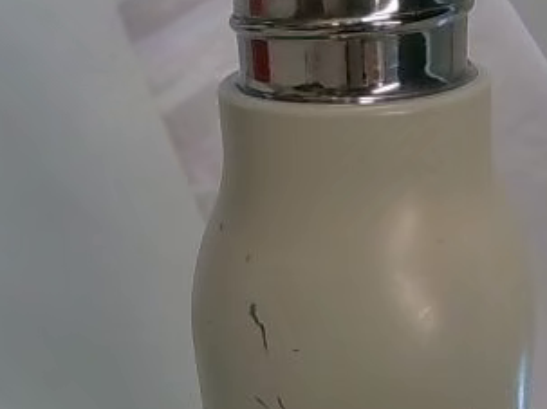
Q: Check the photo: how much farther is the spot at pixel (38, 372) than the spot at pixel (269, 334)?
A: 8.3 inches
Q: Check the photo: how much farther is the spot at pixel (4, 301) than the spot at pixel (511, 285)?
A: 8.4 inches
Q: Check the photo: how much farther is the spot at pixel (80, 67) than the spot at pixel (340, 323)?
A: 16.8 inches
